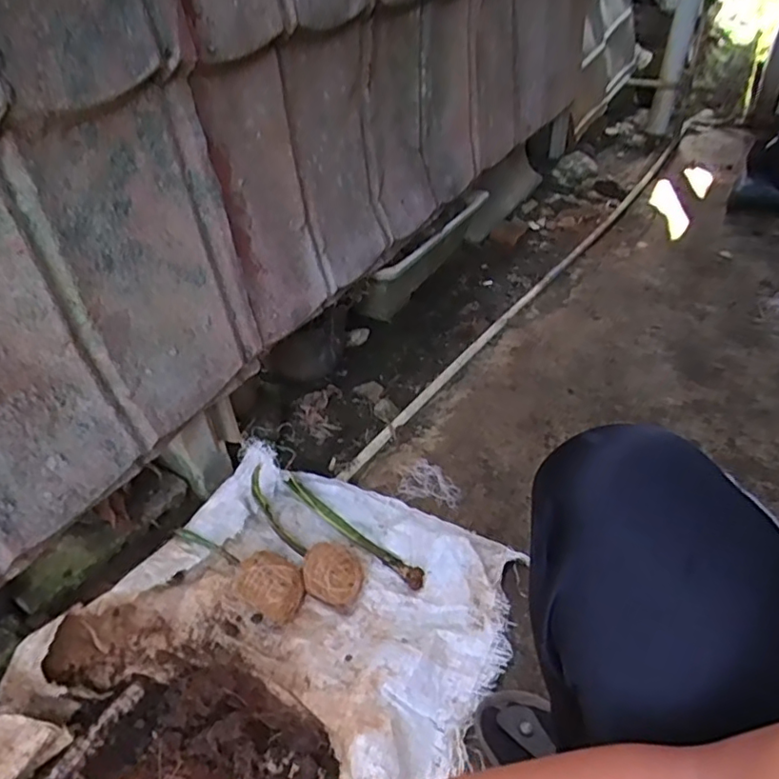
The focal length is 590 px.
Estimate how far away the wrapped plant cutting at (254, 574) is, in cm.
89.5
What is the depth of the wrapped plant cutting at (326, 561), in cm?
94.8
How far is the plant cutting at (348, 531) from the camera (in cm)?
95.9
